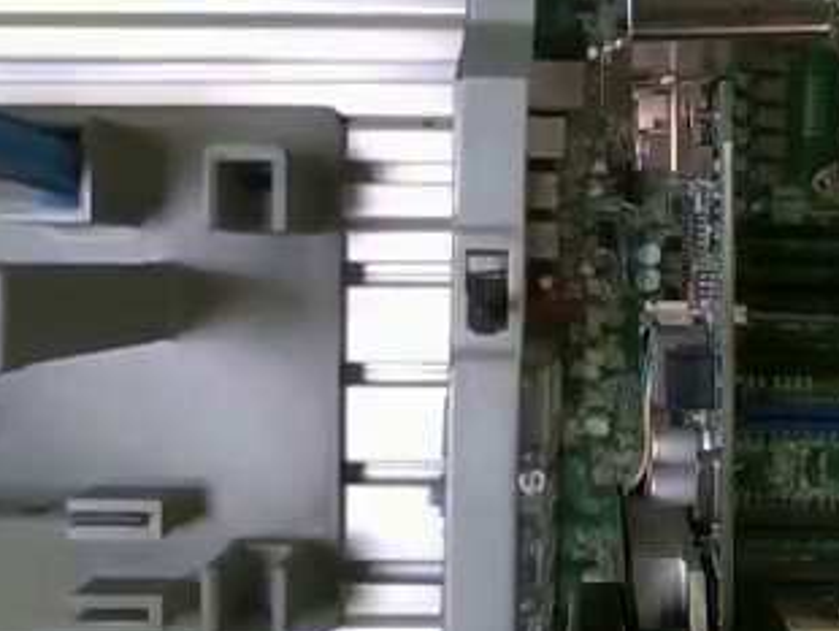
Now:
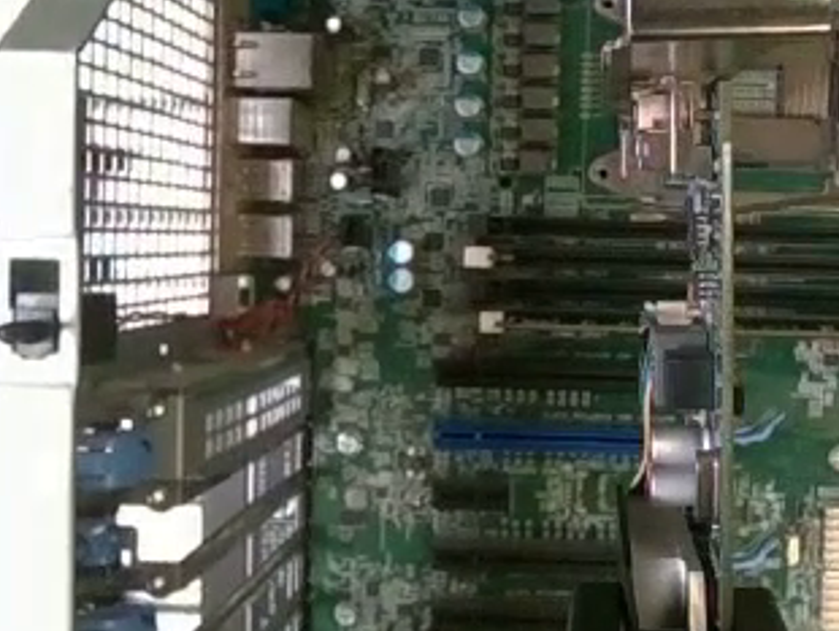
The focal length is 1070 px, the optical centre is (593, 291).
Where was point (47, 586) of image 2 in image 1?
[495, 522]
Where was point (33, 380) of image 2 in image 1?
[487, 351]
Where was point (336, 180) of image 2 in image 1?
[594, 190]
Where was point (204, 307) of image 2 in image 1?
hidden
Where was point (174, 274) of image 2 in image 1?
hidden
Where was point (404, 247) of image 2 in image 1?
[654, 249]
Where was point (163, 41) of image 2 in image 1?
hidden
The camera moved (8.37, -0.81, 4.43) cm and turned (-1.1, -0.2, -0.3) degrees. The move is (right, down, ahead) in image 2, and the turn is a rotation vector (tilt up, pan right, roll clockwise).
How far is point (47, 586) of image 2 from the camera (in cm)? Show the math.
Same point in image 1: (495, 522)
Lens distortion: small
With the camera's turn undone = (495, 522) rotated by (1.1, 0.2, 0.3) degrees = (498, 500)
Disparity in x = 498 - 47 = 451 px
Pixels from centre = 498 - 593 = -95 px
Depth = (focal length * move right - pixels from centre * move ahead) / disparity = (1070 * 8.37 - (-95) * 4.43) / 451 = (8955.9 - (-420.85)) / 451 = 9376.75 / 451 = 20.8 cm
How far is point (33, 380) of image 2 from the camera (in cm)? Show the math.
Same point in image 1: (487, 351)
Lens distortion: small
With the camera's turn undone = (487, 351) rotated by (1.1, 0.2, 0.3) degrees = (491, 330)
Disparity in x = 491 - 33 = 458 px
Pixels from centre = 491 - 593 = -102 px
Depth = (focal length * move right - pixels from centre * move ahead) / disparity = (1070 * 8.37 - (-102) * 4.43) / 458 = (8955.9 - (-451.86)) / 458 = 9407.76 / 458 = 20.5 cm
